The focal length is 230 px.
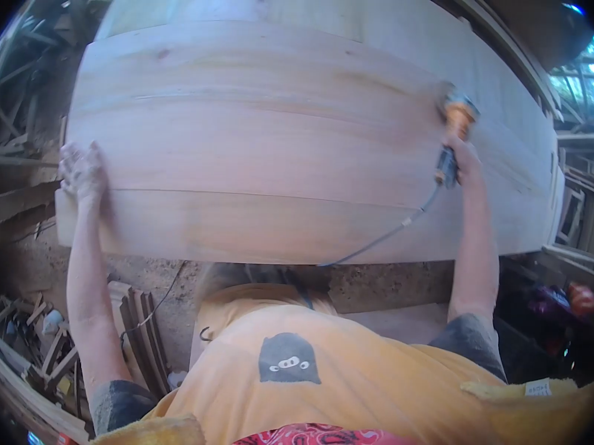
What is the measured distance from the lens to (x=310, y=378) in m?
0.205

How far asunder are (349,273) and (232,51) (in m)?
1.429

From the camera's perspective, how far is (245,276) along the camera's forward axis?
2.153 ft

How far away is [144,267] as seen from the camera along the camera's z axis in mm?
1144

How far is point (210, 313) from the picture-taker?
1.713ft

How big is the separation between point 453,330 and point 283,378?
220 millimetres

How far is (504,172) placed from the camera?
51.5cm

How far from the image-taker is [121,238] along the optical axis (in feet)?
1.245

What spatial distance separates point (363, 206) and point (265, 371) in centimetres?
35.2

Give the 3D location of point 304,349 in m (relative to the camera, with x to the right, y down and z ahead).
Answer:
(0.010, 0.163, 0.261)

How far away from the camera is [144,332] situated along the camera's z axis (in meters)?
1.108

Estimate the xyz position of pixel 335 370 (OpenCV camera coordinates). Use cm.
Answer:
(4.3, 16.3, 21.2)

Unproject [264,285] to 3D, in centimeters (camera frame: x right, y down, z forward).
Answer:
(-9.2, 18.0, 63.1)

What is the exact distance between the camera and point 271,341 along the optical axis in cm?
29.3

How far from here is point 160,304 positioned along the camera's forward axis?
119.5 centimetres

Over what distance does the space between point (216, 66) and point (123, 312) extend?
125.1 centimetres

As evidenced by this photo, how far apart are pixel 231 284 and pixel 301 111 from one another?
484mm

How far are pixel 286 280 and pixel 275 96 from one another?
52.4cm
